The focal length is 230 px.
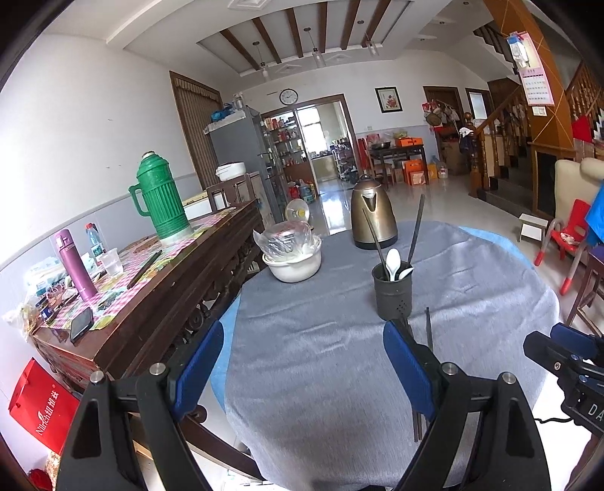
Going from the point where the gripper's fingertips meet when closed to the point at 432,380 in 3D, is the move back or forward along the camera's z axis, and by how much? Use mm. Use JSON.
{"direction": "back", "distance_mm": 67}

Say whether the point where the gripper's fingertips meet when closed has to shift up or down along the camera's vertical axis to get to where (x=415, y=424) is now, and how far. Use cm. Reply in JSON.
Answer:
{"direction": "down", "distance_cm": 19.8}

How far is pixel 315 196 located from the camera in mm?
4487

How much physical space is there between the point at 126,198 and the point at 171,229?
1.111 m

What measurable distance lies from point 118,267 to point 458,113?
20.171ft

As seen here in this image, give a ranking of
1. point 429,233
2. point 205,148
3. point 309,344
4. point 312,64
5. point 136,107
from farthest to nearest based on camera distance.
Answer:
point 312,64 > point 205,148 > point 136,107 > point 429,233 > point 309,344

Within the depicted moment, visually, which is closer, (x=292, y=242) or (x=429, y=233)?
(x=292, y=242)

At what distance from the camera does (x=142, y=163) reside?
59.7cm

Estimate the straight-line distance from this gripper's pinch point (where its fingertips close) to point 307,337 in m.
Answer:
0.355

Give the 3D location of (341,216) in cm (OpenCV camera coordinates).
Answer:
(55.9, -60.5, 319.9)

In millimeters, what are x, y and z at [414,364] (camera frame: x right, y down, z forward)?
(44, 41, 76)

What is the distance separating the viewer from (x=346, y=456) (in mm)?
226

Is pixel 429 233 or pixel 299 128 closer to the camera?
pixel 429 233

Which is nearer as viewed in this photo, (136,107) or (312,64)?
(136,107)

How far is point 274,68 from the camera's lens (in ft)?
10.219

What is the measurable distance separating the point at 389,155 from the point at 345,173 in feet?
3.995

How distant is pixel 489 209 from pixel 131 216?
12.091 feet

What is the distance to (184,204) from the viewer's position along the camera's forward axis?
1.797m

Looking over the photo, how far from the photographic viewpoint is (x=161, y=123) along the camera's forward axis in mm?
1747

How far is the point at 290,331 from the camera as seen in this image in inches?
19.59

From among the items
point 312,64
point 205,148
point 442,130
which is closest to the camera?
point 205,148

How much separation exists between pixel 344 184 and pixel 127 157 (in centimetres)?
438.1

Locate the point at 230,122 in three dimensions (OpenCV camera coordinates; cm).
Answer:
(-94.4, -182.3, 259.3)

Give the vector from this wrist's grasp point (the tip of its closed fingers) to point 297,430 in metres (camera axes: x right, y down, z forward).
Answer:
(-0.005, 0.225, 0.151)

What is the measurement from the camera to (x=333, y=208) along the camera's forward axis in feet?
11.942

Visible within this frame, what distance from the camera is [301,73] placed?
11.820 feet

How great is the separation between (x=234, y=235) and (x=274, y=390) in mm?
590
